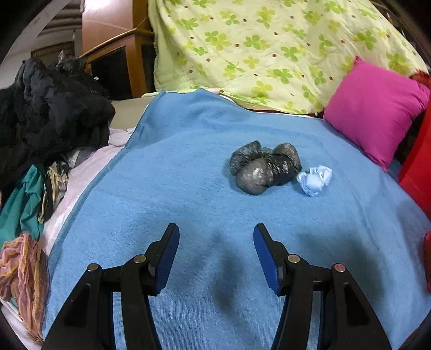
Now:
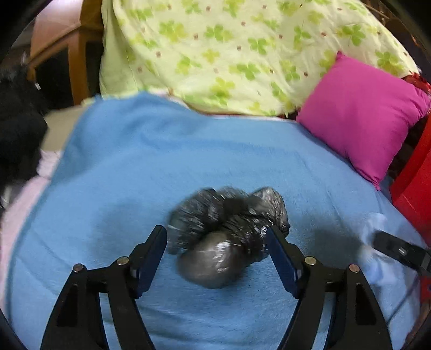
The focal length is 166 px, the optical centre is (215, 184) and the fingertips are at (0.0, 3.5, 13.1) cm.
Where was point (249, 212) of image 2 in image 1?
[276, 153]
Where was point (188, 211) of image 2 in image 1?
[243, 152]
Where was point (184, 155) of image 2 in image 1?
[236, 134]
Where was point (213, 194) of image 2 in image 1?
[257, 144]
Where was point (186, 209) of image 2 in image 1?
[242, 151]
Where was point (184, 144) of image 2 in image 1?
[234, 127]
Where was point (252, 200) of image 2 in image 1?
[278, 148]
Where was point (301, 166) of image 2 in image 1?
[318, 145]
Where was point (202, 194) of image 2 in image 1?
[250, 144]
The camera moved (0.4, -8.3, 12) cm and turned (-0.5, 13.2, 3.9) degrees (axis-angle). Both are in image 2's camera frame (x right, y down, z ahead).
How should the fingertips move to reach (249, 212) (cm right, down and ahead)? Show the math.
Match in image 1: (276, 153)
Lens distortion: too large to triangulate
Depth ≈ 14.1 cm
Right of the camera = (x - centre x) × depth / focal length = (249 - 215) × 14.1 / 166 = 2.9 cm
Down from the camera = (y - centre y) × depth / focal length = (212 - 184) × 14.1 / 166 = 2.4 cm
Offset = (right, down, depth) - fingertips = (2.9, 2.4, 14.1) - (0.0, 3.5, 13.1) = (2.9, -1.1, 1.0) cm
Between the fingers? maybe
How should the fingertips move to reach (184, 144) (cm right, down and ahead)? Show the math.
Match in image 1: (234, 127)
Lens distortion: too large to triangulate
Depth ≈ 31.9 cm
Right of the camera ≈ -6.1 cm
Down from the camera ≈ -8.0 cm
Offset = (right, down, depth) - fingertips = (-6.1, -8.0, 31.9) - (0.0, 3.5, 13.1) = (-6.1, -11.5, 18.8) cm
Between the fingers? no
